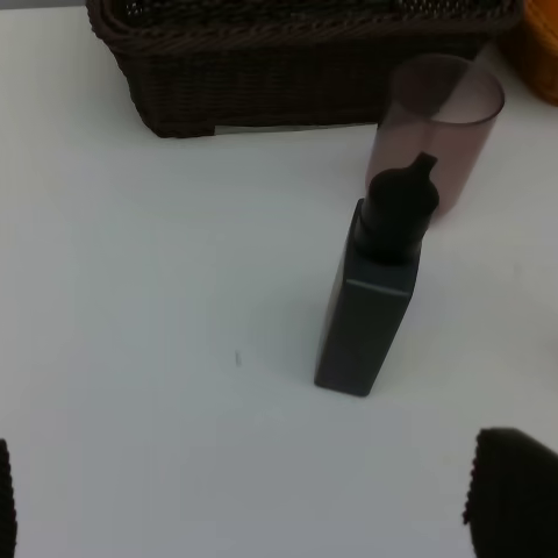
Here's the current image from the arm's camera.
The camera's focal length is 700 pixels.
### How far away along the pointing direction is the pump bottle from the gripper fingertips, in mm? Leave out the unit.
201

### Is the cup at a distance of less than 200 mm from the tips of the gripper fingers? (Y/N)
N.

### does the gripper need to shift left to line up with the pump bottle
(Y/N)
N.

